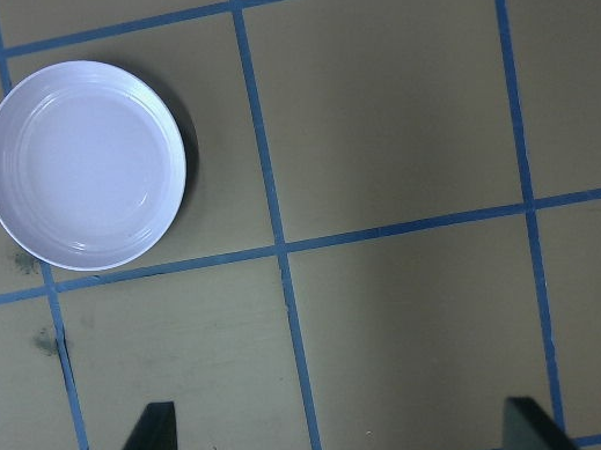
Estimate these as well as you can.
1. What's the depth of the point at (102, 415) in this frame? A rough figure will do. Answer in a sentence.
I'd estimate 555 millimeters.
2. the depth at the point at (489, 396)? A rough figure will do. Answer in a sentence.
I'd say 529 millimeters.
3. Estimate the camera's range to the point at (424, 399). A rough figure will do. Answer in a sentence.
I'd say 533 millimeters.
4. How much distance separates the camera from the point at (359, 219)? A rough figure will do. Tell me briefly.
About 519 millimeters.
5. Tell me the distance from the camera to the point at (391, 67). A rough figure will do. Tell me briefly.
Roughly 503 millimeters.
